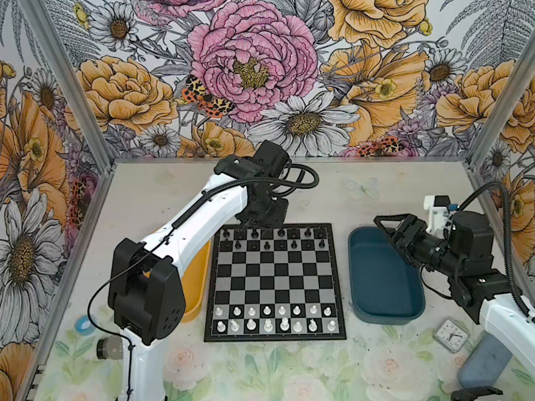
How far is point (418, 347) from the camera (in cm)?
86.5
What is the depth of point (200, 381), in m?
0.820
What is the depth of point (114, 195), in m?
1.170
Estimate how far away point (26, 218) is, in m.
0.883
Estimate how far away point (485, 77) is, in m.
1.054
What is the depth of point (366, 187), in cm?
116.8
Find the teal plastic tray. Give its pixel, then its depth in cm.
(386, 288), 93.2 cm
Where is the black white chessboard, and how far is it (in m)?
(273, 282), 0.947 m
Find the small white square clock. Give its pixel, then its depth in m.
(450, 334), 0.863 m
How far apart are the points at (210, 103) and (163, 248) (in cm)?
68.6
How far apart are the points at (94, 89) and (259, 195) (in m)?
0.697
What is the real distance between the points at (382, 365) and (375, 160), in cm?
66.2
